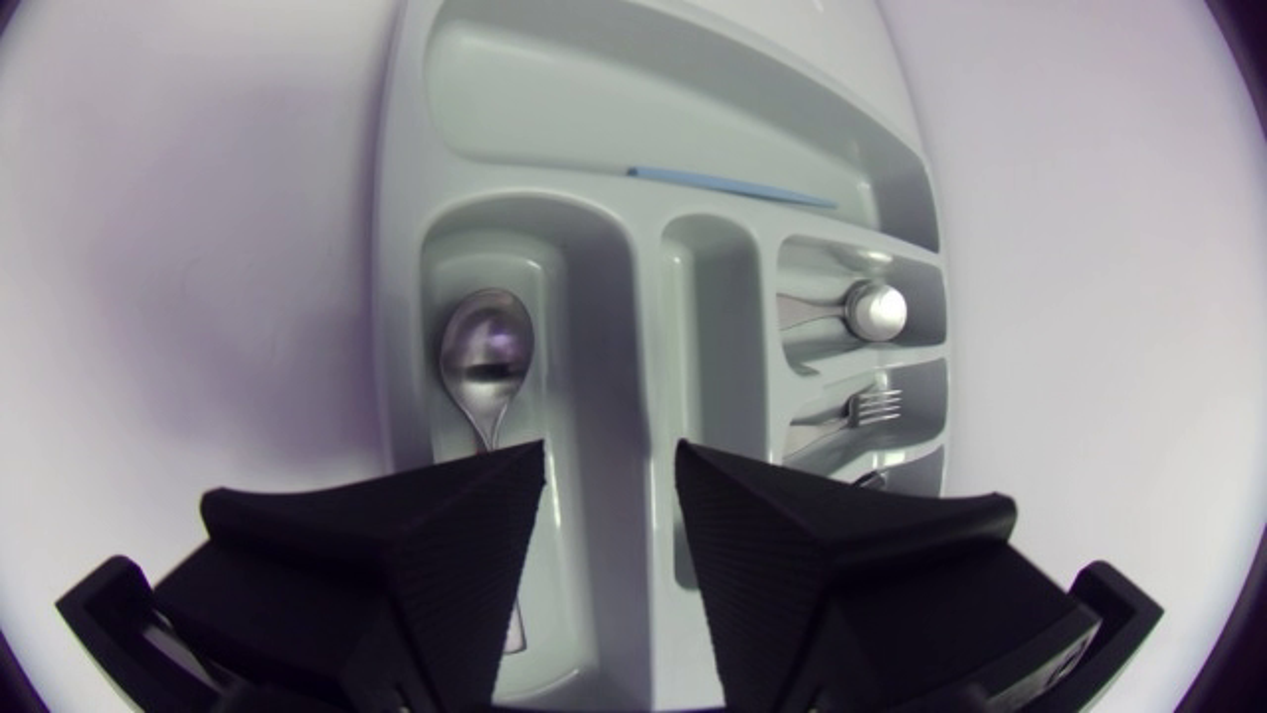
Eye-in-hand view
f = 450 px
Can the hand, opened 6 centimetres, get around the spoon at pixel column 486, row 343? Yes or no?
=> Yes.
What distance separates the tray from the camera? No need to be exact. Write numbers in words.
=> Fifteen centimetres.
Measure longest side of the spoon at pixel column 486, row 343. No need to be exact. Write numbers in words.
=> Four centimetres.
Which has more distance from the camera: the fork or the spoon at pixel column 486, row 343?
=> The fork.
